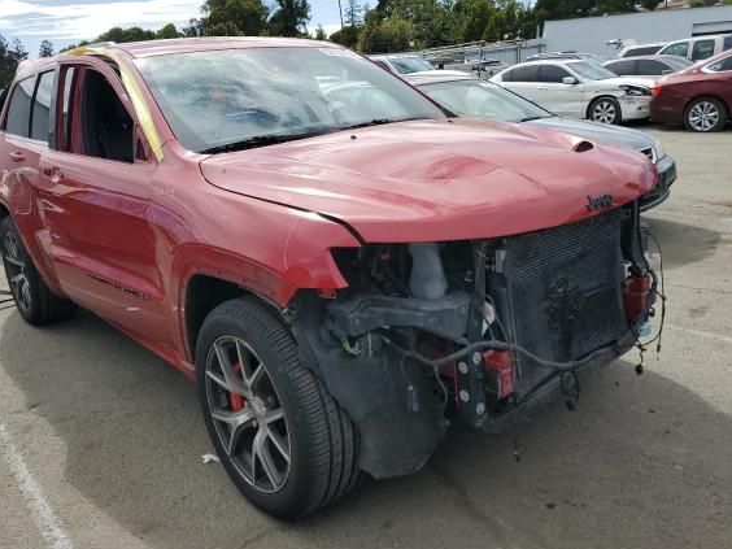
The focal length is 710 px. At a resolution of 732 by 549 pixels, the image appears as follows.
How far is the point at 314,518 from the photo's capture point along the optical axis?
293cm

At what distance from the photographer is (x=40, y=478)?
3383 millimetres

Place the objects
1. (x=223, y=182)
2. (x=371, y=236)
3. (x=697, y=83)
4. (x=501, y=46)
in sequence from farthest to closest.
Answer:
(x=501, y=46) → (x=697, y=83) → (x=223, y=182) → (x=371, y=236)

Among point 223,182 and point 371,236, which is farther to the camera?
point 223,182

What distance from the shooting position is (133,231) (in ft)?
11.0

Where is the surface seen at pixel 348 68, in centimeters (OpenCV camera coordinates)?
(-10, -123, 419)

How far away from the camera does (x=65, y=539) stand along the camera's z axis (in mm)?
2928

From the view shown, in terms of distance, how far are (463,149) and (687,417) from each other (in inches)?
70.7

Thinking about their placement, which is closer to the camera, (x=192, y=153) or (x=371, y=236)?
(x=371, y=236)

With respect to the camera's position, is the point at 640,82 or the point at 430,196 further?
the point at 640,82

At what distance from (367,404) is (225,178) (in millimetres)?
1078

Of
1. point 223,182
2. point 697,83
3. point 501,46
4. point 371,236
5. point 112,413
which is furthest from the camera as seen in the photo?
point 501,46

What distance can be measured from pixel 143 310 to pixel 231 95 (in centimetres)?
117

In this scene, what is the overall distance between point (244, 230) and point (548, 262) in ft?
3.87

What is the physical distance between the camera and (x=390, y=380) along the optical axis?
2.60 metres

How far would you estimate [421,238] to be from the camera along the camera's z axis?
2.32 meters

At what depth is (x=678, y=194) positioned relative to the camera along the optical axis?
856cm

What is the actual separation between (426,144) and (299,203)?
77 centimetres

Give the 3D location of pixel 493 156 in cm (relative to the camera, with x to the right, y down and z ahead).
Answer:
(51, -47, 280)

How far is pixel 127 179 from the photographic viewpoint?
336 centimetres

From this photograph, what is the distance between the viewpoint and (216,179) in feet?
9.42

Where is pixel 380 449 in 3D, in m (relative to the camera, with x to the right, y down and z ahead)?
(0.06, 0.65, 2.64)

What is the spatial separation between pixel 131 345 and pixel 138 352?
18 cm
